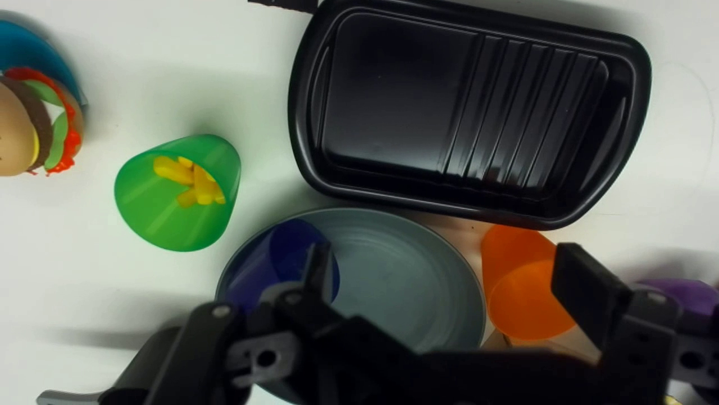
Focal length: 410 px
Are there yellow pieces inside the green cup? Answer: Yes, a few yellow pieces are inside the green cup.
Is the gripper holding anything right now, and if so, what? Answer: Nothing, it looks open
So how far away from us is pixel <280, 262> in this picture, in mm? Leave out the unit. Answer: 319
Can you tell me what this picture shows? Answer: A black gripper is over a white surface with a black ridged tray, a grey plate, several colourful cups and a toy burger on a blue dish.
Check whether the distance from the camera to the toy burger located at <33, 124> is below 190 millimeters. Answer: no
